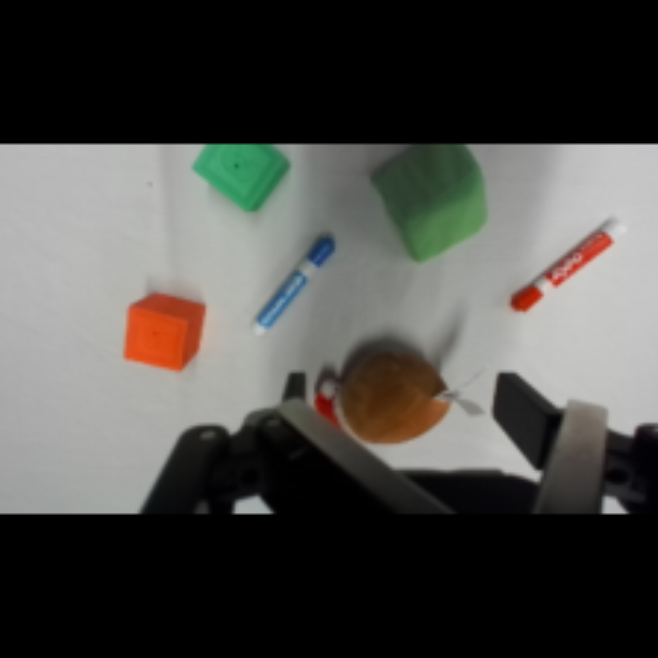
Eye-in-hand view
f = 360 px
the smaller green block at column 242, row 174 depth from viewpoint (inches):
11.7
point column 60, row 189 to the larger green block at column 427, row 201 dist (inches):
13.6
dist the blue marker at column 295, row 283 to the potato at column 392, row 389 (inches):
5.5
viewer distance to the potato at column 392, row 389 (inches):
13.1
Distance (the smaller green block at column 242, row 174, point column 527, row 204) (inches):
10.8
